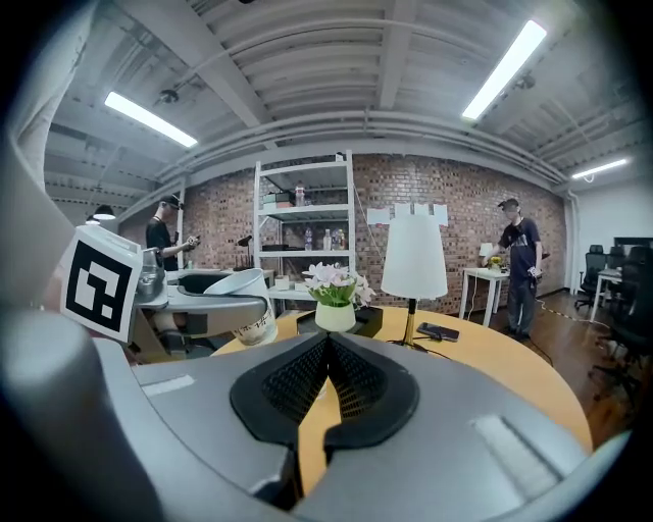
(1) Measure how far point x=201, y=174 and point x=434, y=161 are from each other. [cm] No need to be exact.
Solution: around 395 centimeters
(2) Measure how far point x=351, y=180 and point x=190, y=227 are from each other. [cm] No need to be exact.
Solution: around 300 centimeters
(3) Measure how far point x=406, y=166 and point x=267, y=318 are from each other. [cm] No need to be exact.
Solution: around 237 centimeters
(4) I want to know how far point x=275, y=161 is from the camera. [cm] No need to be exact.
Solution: around 201 centimeters
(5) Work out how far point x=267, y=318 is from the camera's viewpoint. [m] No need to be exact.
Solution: around 0.16 meters
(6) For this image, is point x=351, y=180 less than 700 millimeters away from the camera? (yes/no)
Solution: no
